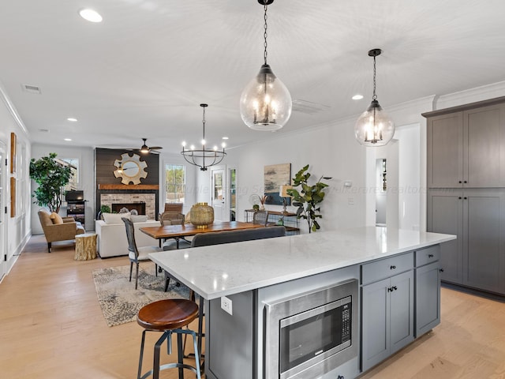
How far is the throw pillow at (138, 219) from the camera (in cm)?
560.5
